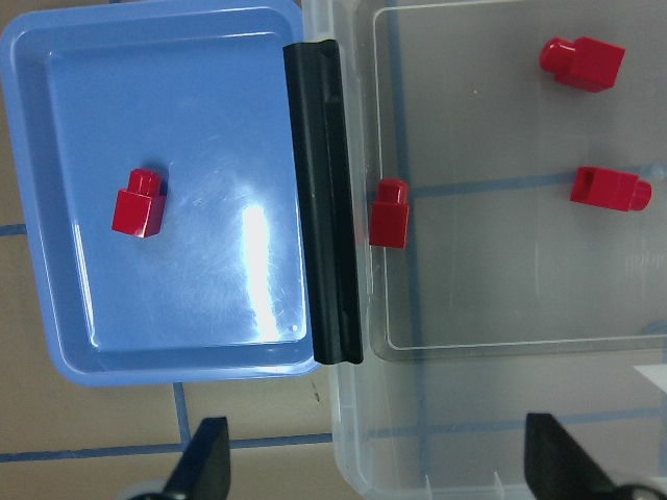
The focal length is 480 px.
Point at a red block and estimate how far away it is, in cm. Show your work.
Location: (585, 63)
Edge pixels: (542, 50), (617, 73)
Apparent size = sqrt((617 - 542)**2 + (73 - 50)**2) = 78 px
Physical size ~ 6.1 cm
Distance = focal length * physical size / apparent size = 480 * 6.1 / 78 = 37.5 cm
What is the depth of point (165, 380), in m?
0.448
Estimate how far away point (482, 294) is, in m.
0.451
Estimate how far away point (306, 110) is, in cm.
25.4
